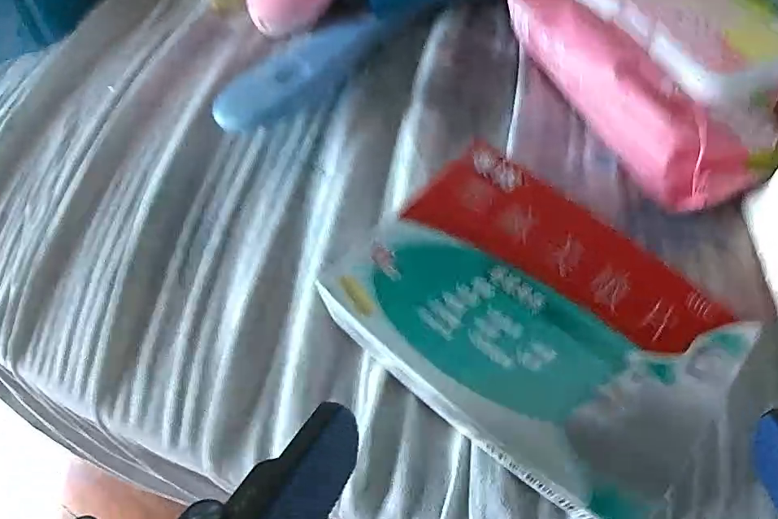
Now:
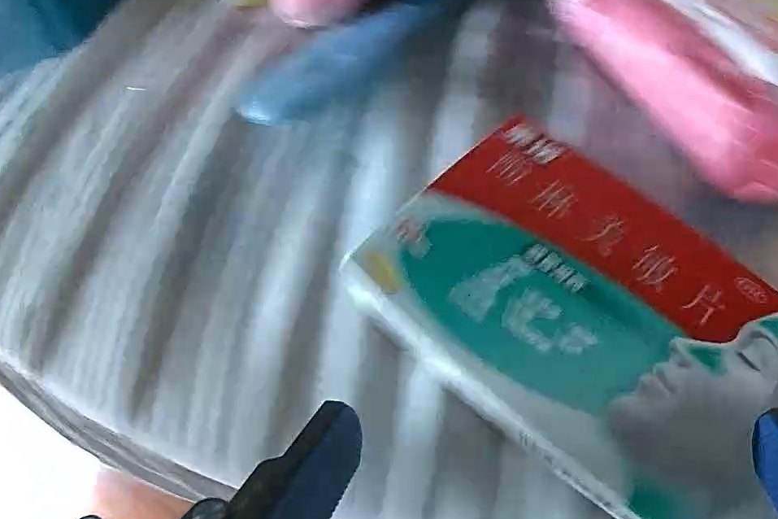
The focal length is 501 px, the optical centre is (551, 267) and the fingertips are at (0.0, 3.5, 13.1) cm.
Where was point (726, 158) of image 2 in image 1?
[666, 173]
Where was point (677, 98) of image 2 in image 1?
[622, 116]
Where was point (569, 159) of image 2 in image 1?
[527, 184]
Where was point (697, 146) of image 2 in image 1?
[639, 162]
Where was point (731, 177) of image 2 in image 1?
[671, 192]
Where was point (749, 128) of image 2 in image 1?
[688, 144]
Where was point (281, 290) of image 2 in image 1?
[251, 292]
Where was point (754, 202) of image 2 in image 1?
[694, 216]
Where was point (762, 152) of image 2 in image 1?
[700, 167]
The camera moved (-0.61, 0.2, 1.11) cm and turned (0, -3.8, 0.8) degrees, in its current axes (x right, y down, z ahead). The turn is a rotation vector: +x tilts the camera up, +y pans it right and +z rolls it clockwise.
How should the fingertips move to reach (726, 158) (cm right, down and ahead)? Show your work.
In image 1: (666, 173)
Lens distortion: too large to triangulate
Depth ≈ 14.4 cm
Right of the camera ≈ 5.4 cm
Down from the camera ≈ -3.3 cm
Offset = (right, down, depth) - fingertips = (5.4, -3.3, 14.4) - (0.0, 3.5, 13.1) = (5.4, -6.8, 1.3) cm
Between the fingers? no
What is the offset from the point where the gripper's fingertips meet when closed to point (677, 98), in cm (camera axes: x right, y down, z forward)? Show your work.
In image 1: (622, 116)
Lens distortion: too large to triangulate
Depth ≈ 14.9 cm
Right of the camera ≈ 4.0 cm
Down from the camera ≈ -5.3 cm
Offset = (right, down, depth) - fingertips = (4.0, -5.3, 14.9) - (0.0, 3.5, 13.1) = (4.0, -8.8, 1.8) cm
Between the fingers? no
